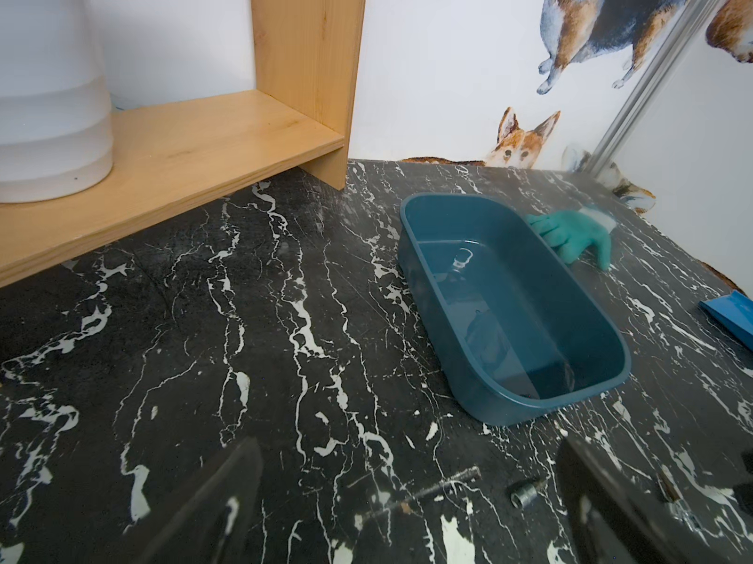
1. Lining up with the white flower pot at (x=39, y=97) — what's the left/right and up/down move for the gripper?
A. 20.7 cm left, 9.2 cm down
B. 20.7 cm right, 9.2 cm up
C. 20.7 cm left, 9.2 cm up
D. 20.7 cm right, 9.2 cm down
C
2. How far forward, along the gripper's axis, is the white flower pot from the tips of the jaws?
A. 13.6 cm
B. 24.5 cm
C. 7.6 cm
A
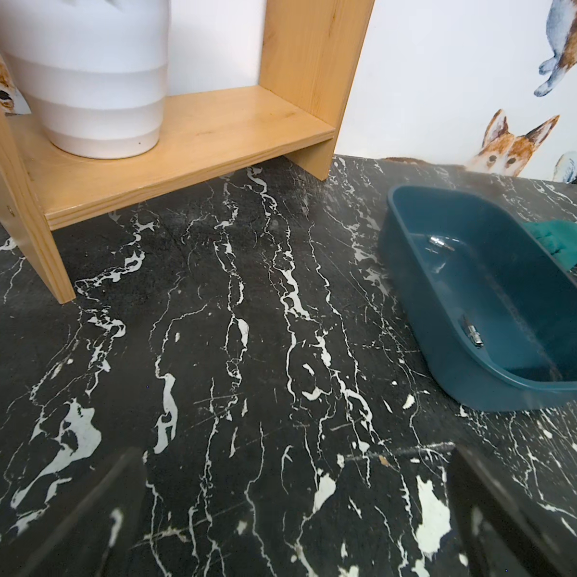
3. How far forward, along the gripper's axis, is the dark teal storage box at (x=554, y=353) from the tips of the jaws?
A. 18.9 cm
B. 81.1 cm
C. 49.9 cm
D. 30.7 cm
A
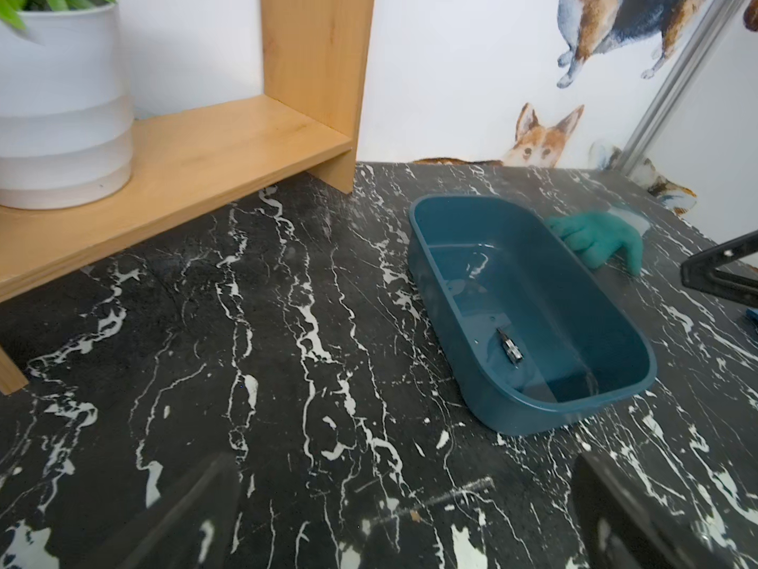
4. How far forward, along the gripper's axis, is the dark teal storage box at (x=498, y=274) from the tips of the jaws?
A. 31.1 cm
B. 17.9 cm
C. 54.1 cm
A
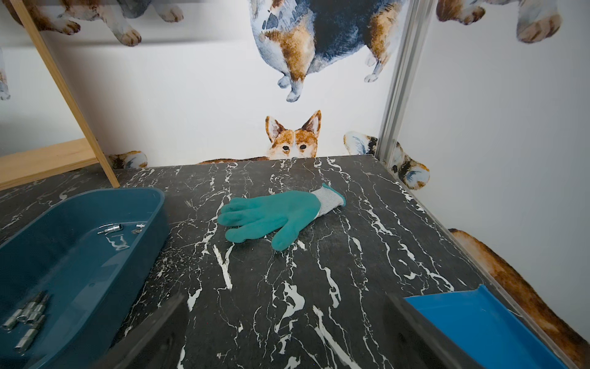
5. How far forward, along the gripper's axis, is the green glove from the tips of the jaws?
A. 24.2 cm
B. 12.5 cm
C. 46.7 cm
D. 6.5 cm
A
